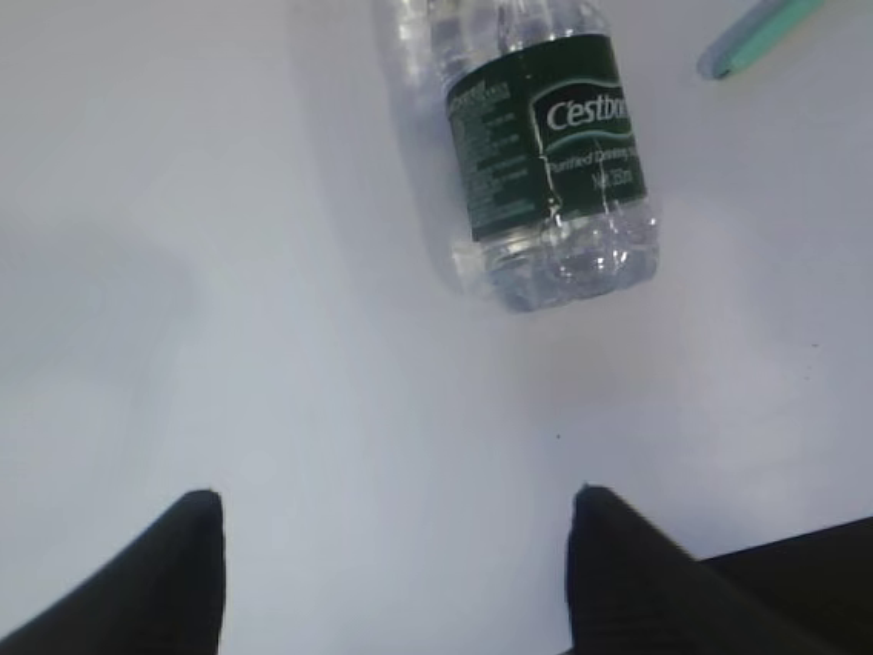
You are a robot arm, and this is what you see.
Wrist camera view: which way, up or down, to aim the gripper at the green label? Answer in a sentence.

In this camera frame, the fingers aim at the green label once they move up.

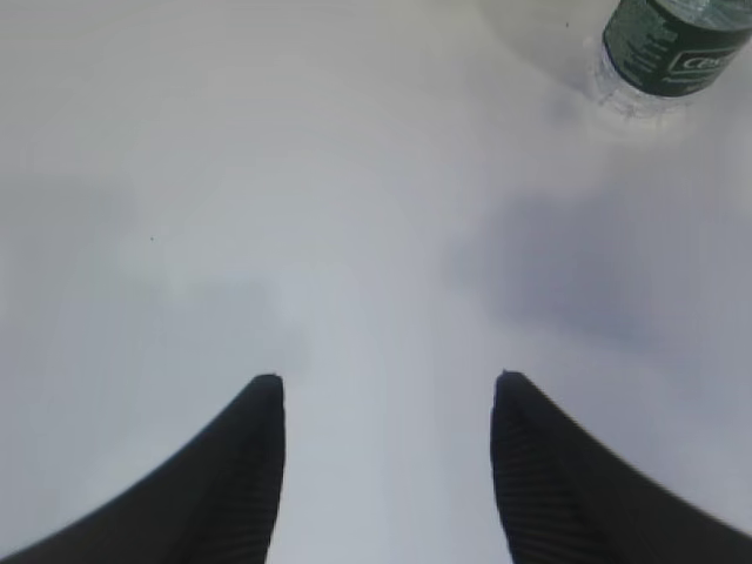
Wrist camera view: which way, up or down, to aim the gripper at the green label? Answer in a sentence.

In this camera frame, the fingers aim at the green label once they move up.

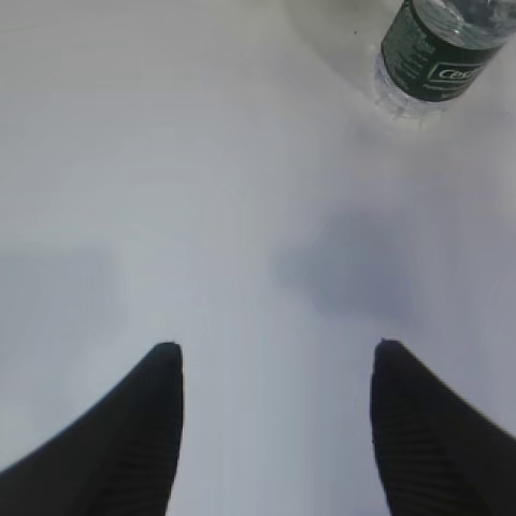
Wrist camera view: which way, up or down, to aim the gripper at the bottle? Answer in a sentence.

In this camera frame, the fingers aim at the bottle once they move up.

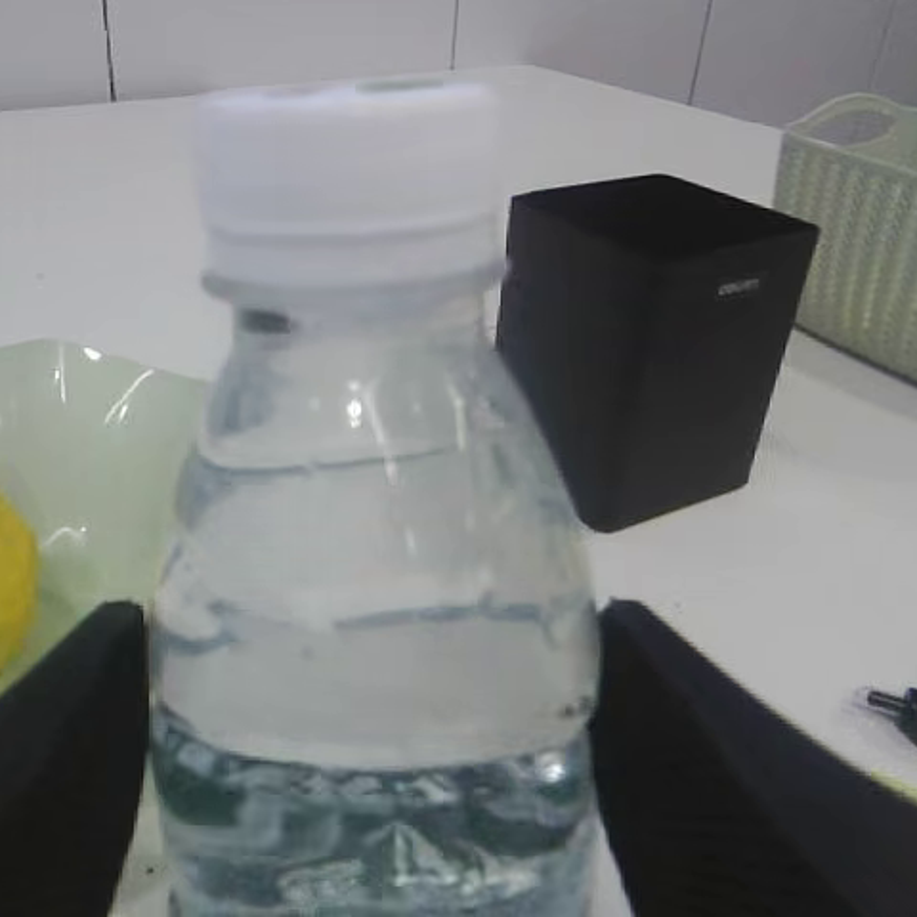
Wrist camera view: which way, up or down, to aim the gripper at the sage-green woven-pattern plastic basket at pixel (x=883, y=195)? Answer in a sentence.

In this camera frame, the fingers aim at the sage-green woven-pattern plastic basket once they move up.

